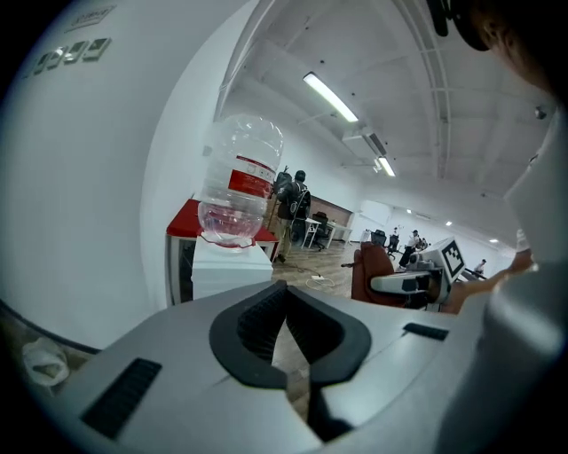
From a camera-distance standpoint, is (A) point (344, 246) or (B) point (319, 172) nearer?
(B) point (319, 172)

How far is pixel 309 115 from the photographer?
2503 mm

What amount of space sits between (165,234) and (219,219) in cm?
49.5

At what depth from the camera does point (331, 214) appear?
14.325ft

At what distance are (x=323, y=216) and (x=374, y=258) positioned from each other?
3.681 m

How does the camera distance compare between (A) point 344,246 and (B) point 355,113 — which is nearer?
(B) point 355,113

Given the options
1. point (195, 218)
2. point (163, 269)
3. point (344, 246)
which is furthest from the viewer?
point (344, 246)

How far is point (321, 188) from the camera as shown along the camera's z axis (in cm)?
373.9

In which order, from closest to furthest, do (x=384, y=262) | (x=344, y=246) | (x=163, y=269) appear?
(x=384, y=262), (x=163, y=269), (x=344, y=246)

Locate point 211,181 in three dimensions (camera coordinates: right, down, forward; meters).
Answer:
(-0.214, -0.123, 0.352)

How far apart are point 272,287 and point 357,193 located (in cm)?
556.5

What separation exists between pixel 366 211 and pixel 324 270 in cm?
393.0

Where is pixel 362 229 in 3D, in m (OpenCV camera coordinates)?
(3.224, 0.242, 5.118)

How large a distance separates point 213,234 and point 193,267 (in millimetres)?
128

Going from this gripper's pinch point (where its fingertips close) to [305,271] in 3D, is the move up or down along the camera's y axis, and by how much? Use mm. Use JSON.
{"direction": "down", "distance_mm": 764}

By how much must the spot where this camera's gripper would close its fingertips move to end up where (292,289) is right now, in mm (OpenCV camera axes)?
(-2, -2, -12)

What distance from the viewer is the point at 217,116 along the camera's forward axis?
5.544 ft

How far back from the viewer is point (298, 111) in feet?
7.958

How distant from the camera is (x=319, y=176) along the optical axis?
3.585 meters

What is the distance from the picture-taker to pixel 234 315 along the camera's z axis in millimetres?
59

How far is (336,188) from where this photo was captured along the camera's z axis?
160.47 inches

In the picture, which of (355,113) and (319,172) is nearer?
(355,113)

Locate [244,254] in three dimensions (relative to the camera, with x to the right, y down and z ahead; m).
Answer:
(-0.143, 0.111, 0.453)

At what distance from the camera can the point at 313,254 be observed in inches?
119.05

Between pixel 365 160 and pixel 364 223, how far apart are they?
2702 mm

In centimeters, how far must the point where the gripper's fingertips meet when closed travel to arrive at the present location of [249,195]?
31.3

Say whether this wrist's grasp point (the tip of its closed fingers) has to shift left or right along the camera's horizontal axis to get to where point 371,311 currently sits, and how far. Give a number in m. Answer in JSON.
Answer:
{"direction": "right", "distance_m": 0.039}
